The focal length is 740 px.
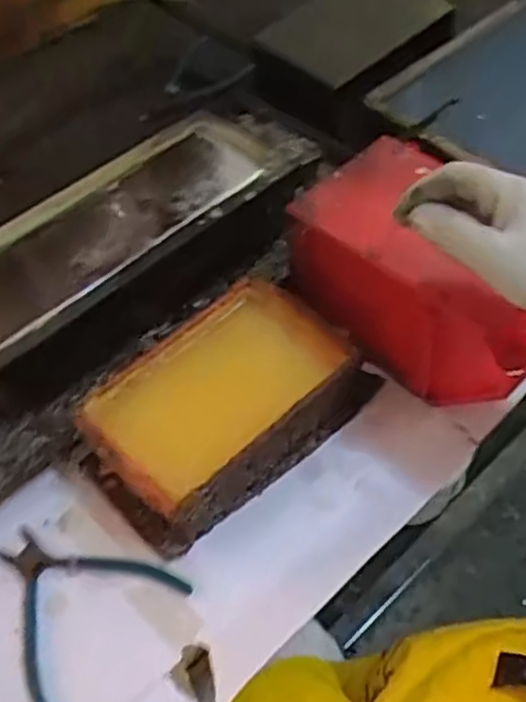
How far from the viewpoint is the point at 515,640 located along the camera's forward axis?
52.5cm

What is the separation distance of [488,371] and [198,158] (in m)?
0.365

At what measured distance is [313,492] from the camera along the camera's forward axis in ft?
1.928

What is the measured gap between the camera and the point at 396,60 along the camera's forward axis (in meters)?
0.890

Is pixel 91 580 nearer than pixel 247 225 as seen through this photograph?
Yes

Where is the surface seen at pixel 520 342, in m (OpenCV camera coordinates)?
(0.202, -0.007, 0.581)

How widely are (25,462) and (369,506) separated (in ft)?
0.924

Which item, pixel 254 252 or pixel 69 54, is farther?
pixel 69 54

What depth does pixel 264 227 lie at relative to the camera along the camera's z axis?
73.4 cm

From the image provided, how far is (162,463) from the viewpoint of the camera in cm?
54.7

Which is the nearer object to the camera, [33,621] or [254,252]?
[33,621]

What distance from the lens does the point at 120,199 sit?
27.29 inches

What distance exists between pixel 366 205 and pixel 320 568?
11.49 inches

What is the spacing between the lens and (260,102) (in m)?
0.909

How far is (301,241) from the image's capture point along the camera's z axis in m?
0.640

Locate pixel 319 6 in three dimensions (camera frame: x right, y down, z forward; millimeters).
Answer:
(75, -452, 965)

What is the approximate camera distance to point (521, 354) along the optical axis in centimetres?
58.9

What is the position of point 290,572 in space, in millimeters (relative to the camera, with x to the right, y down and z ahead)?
(20, 161, 546)

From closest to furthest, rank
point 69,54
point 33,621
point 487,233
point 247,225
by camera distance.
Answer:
point 487,233
point 33,621
point 247,225
point 69,54

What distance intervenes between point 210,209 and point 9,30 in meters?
0.661

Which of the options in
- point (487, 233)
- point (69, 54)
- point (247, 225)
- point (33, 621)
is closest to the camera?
point (487, 233)

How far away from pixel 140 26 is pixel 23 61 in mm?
174

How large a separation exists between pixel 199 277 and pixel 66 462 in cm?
22.9
